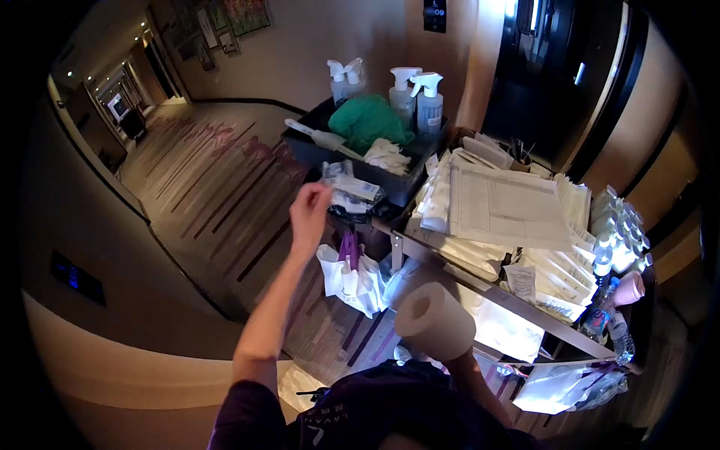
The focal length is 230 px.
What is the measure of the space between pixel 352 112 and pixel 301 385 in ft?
5.082

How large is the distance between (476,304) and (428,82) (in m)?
0.605

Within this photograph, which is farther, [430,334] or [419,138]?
[419,138]

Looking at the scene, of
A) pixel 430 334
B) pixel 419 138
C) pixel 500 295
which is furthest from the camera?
pixel 419 138

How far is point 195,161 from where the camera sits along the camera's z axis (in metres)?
1.948

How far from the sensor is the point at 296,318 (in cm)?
141.4

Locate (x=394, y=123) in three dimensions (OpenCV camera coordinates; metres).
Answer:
(0.063, -0.237, 0.496)

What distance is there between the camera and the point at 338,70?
54.0 centimetres

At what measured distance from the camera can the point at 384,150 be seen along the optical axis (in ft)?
1.520

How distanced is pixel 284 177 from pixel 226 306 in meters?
1.179

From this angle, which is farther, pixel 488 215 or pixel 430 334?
pixel 488 215

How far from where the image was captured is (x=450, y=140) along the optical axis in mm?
634

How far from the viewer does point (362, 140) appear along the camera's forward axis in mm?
527

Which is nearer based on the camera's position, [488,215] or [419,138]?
[488,215]

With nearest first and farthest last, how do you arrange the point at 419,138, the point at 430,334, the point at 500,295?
1. the point at 430,334
2. the point at 500,295
3. the point at 419,138

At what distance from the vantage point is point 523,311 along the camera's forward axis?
414mm

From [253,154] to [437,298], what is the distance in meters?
2.186

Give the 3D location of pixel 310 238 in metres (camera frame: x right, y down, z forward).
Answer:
(-0.104, 0.023, 0.412)

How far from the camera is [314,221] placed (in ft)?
1.359

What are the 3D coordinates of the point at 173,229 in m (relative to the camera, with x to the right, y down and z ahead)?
(-1.773, 0.038, 1.557)

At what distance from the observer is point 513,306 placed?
42.4 cm

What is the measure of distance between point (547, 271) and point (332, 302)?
1343mm

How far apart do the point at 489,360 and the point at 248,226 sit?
6.387ft
